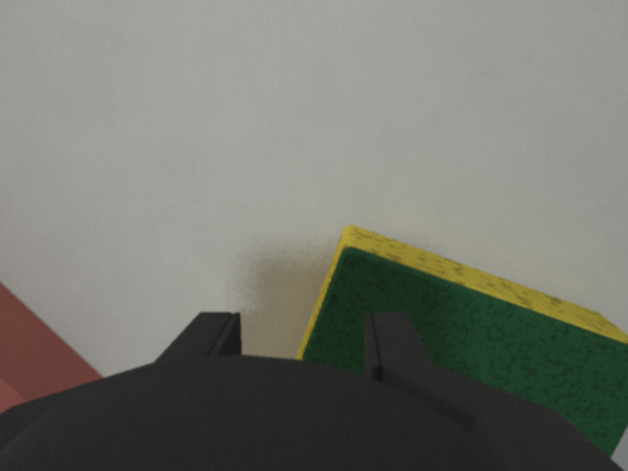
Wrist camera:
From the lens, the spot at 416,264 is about 7 inches away.
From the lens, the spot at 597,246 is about 7 inches away.
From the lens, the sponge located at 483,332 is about 6 inches away.
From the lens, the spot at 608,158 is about 7 inches away.
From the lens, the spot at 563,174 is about 7 inches away.
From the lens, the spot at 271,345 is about 8 inches away.
